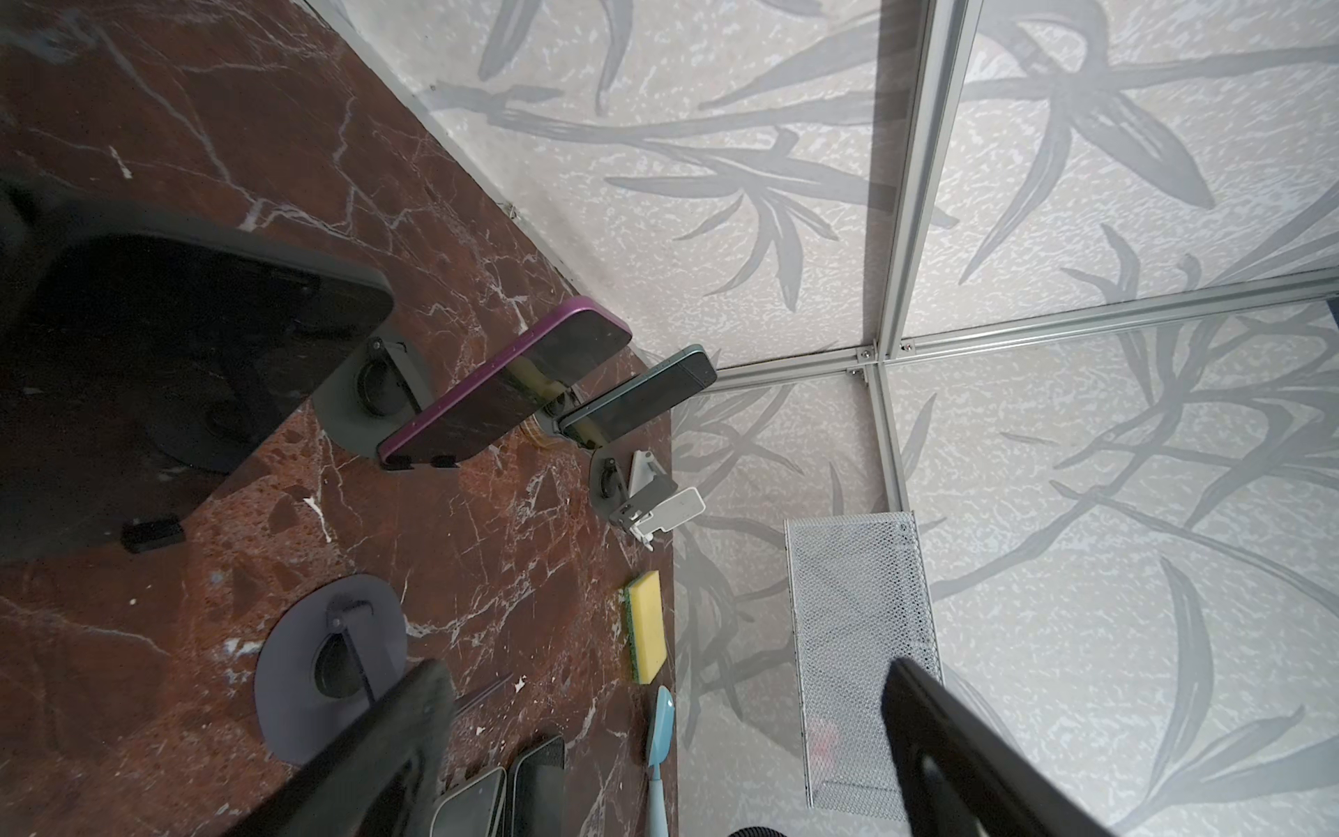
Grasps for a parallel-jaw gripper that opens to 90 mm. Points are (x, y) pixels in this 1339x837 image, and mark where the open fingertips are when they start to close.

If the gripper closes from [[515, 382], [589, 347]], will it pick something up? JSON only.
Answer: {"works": false, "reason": "finger_hits_object"}

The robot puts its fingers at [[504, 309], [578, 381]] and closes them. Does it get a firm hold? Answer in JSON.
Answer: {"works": false, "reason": "slips"}

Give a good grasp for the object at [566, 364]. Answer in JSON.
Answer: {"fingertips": [[559, 299], [568, 400]]}

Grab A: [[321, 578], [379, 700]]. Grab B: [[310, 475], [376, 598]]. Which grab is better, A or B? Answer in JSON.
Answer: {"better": "A", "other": "slips"}

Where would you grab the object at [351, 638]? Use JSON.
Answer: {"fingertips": [[314, 663], [386, 636]]}

